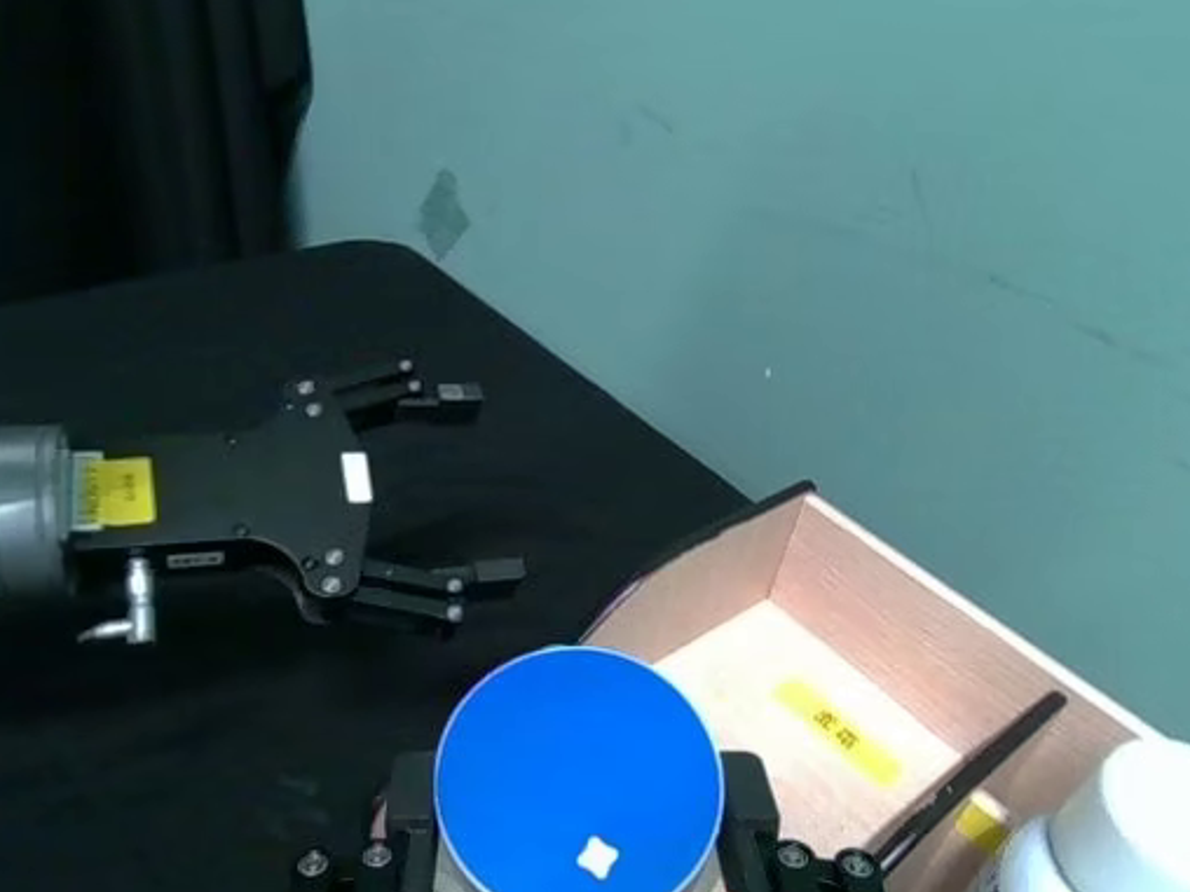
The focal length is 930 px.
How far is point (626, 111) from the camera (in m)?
0.552
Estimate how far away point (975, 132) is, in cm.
39.4
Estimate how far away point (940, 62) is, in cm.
39.6
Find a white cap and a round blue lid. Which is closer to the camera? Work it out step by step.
White cap: pixel (1167, 841), depth ≈ 17.7 cm
Round blue lid: pixel (579, 776), depth ≈ 14.7 cm
Comparison: 14.7 < 17.7
Closer: round blue lid
